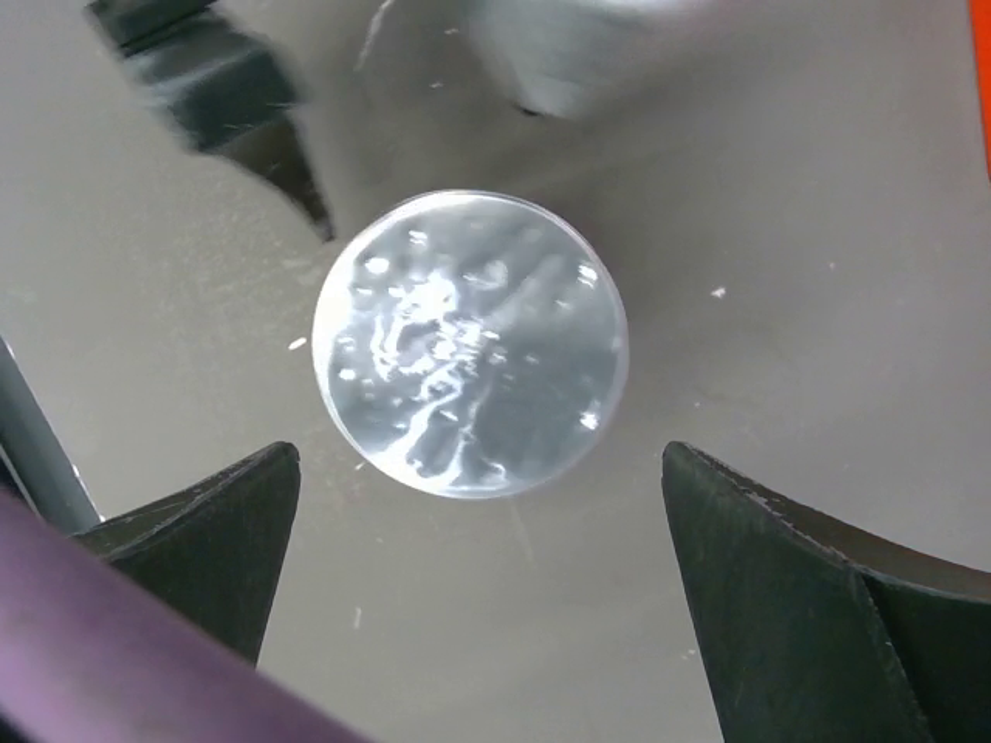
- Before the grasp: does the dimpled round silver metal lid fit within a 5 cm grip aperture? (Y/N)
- N
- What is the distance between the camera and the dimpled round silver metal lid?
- 16.1 cm
